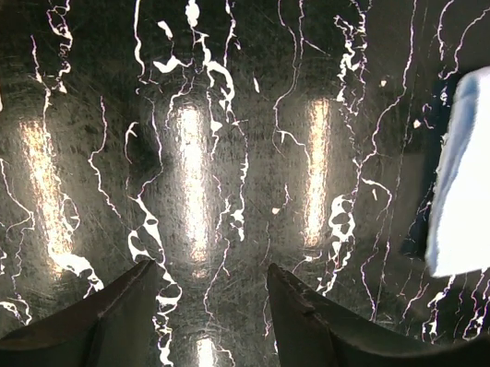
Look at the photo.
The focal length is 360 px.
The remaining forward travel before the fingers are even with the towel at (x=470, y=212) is 14.8 centimetres.
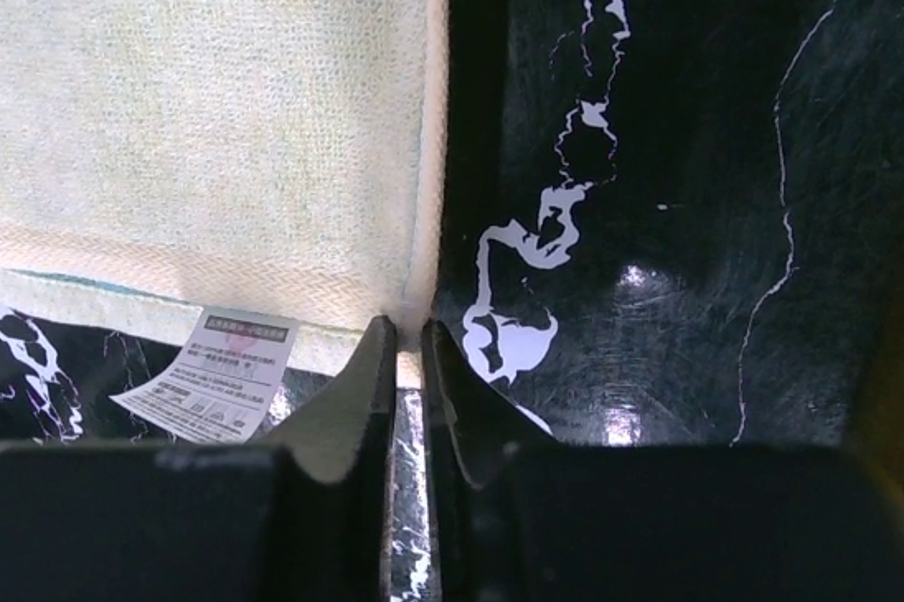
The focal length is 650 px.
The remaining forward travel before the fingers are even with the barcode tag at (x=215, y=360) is 0.8 centimetres.
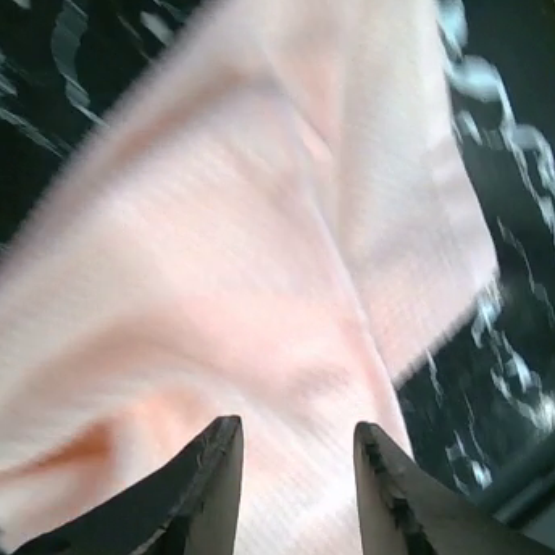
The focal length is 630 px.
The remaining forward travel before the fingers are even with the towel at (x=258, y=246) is 11.6 centimetres.
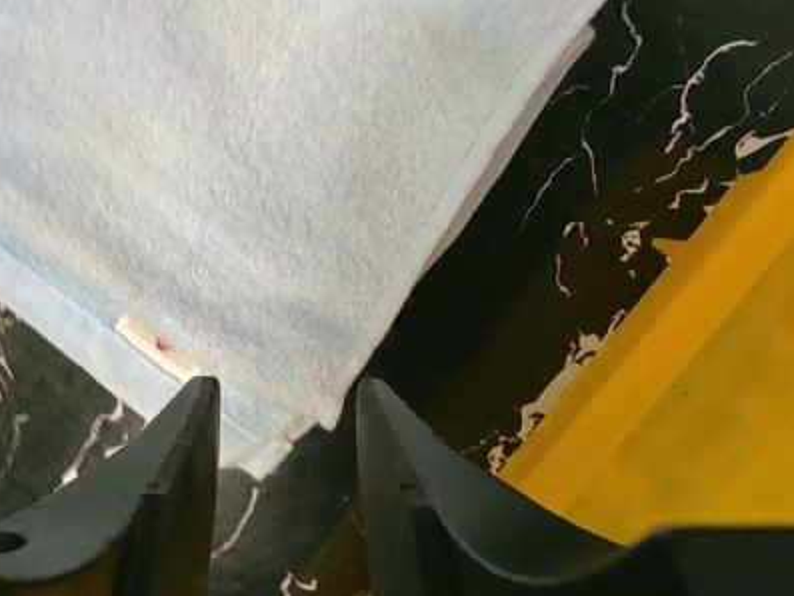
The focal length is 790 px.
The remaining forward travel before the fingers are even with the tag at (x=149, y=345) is 6.1 centimetres.
